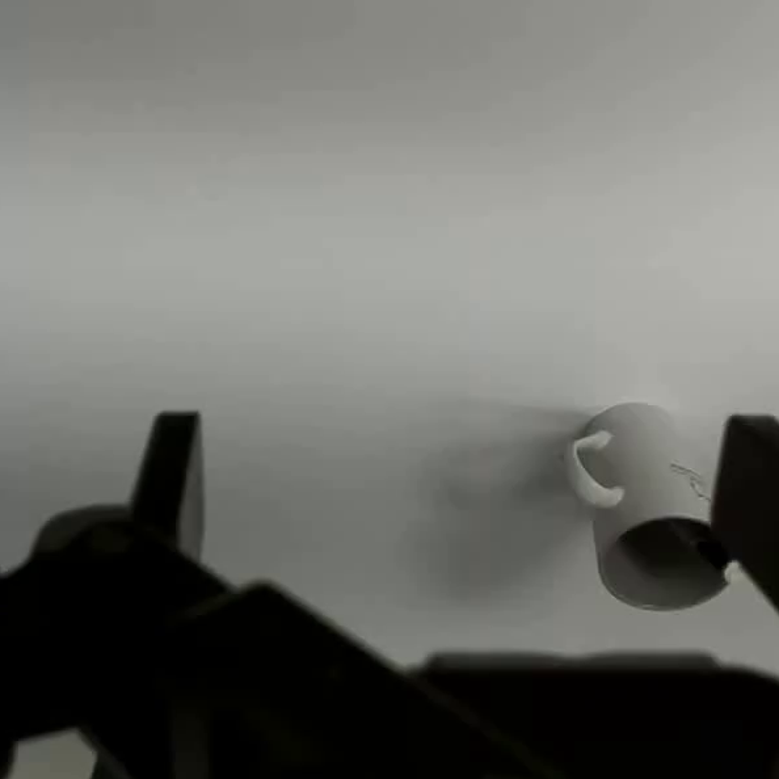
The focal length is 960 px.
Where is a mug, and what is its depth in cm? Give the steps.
Position in the image: (634, 467)
Opposite edges: (610, 408), (679, 609)
Size in the image = √((679 - 610)² + (609 - 408)²) = 213 px
Physical size ≈ 14.4 cm
Depth = focal length × physical size / size in the image = 960 × 14.4 / 213 = 64.9 cm
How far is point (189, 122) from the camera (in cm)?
62.2
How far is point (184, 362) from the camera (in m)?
0.731
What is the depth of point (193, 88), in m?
0.609
